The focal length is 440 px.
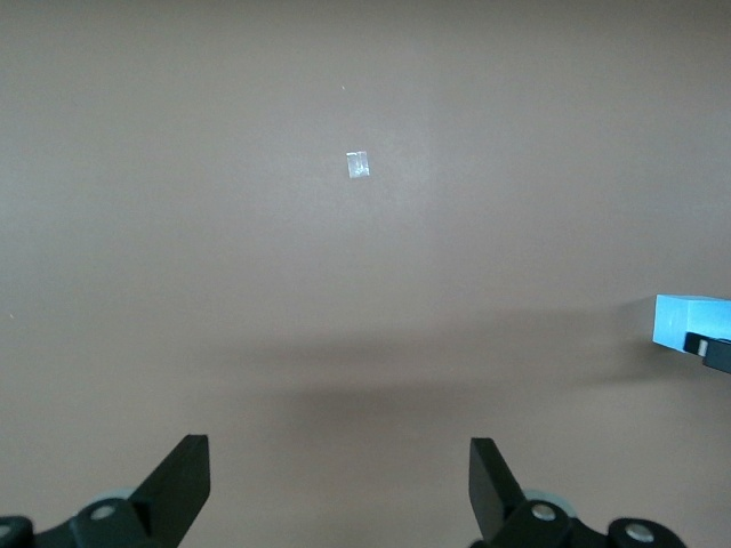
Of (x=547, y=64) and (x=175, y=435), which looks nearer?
(x=547, y=64)

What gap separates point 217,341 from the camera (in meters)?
0.565

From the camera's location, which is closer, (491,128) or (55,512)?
(491,128)

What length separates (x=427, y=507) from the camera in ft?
1.909

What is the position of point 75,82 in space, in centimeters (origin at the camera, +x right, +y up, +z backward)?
(-35.9, 24.1, -53.7)

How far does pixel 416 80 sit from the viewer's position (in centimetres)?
53.6

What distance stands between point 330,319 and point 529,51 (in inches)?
16.04

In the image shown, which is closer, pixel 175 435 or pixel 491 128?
pixel 491 128

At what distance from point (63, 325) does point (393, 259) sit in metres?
0.432

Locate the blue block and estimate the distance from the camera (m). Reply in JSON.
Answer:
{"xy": [692, 321], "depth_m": 0.501}

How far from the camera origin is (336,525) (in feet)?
1.921

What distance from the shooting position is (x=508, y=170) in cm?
54.5

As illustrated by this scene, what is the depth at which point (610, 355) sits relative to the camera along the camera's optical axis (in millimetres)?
564

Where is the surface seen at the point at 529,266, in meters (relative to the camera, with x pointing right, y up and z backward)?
(0.201, 0.016, -0.554)

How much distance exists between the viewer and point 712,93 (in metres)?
0.535

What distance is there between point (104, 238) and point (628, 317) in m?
0.672

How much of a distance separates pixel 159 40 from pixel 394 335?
46.2 cm

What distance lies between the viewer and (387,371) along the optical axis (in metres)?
0.566
